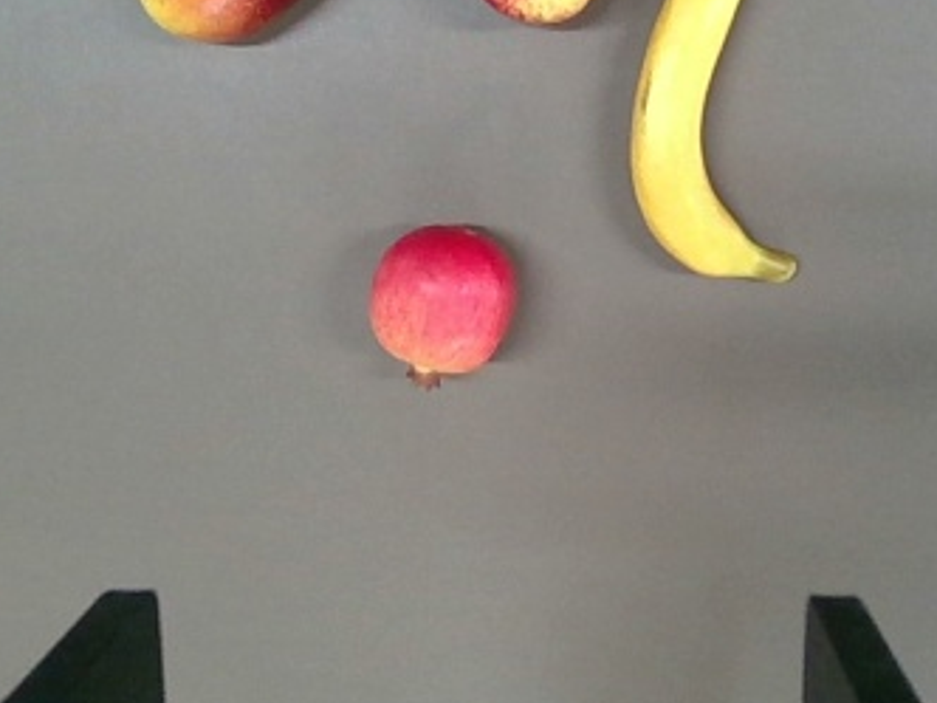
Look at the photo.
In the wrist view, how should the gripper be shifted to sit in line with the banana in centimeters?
Right: 8.3 centimeters; up: 3.6 centimeters

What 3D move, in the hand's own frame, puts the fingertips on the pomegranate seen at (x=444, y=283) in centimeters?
Left: 4.5 centimeters; up: 0.4 centimeters; forward: 39.5 centimeters

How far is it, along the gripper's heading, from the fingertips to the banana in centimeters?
Roughly 41.7 centimeters

